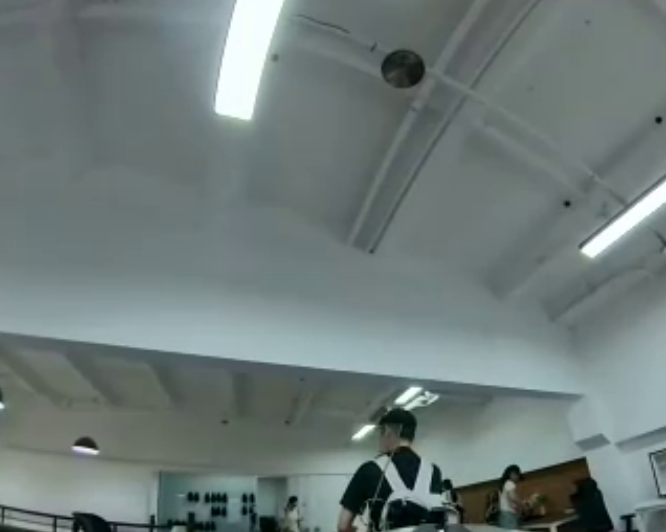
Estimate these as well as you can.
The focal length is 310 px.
- distance from the surface at (357, 294) to the surface at (583, 120), in metres? Roughly is fine. Return JSON.
- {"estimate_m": 2.1}
- Let me know the depth of the surface at (342, 250). (in metres) Roughly is fine. Return JSON.
- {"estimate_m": 2.8}
- For this image, is the surface at (357, 294) less than 1.5 m away from the camera? Return JSON.
- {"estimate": false}
- What depth does the camera see the surface at (583, 120) at, in metres? Roughly is fine. Return JSON.
- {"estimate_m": 1.8}
